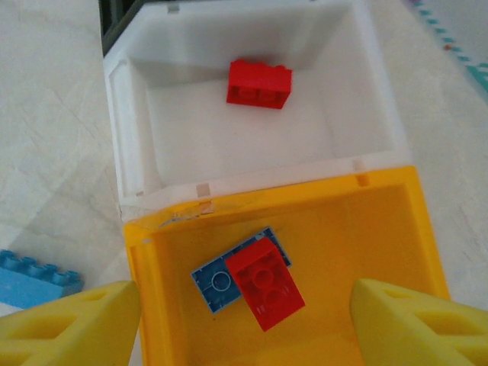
Suppose a hand presses on the camera-view left side of the blue lego seen at (29, 285) and shoves it sideways; will the blue lego seen at (29, 285) go toward the gripper or away from the gripper?
toward the gripper

With the picture turned half a revolution, where would the gripper lie relative to the blue lego seen at (29, 285), left or right?
left

